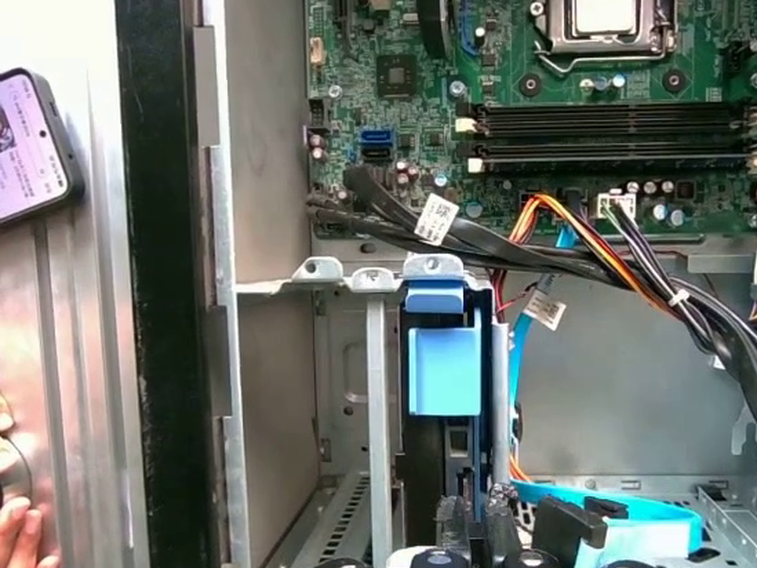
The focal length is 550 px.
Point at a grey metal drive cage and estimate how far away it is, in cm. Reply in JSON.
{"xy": [344, 383], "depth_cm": 32.1}
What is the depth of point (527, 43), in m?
0.286
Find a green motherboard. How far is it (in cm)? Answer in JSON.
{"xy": [579, 123], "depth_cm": 28.1}
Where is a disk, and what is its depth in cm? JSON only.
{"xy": [444, 364], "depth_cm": 16.2}
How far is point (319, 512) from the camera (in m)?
0.272
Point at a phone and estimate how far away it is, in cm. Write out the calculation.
Pixel: (29, 142)
Endpoints: (42, 77), (42, 210)
Size in the image = 210 - 77 = 133 px
Real size ≈ 7.6 cm
Distance from the camera = focal length * real size / size in the image = 550 * 7.6 / 133 = 31.4 cm
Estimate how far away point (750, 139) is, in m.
0.270
